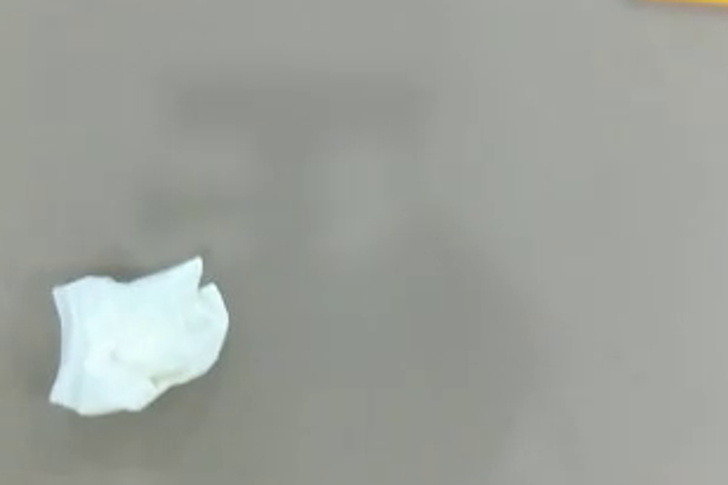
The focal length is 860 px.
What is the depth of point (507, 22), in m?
0.269
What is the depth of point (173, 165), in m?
0.273
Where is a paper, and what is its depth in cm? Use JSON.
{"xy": [137, 337], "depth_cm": 25.2}
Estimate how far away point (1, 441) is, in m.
0.284
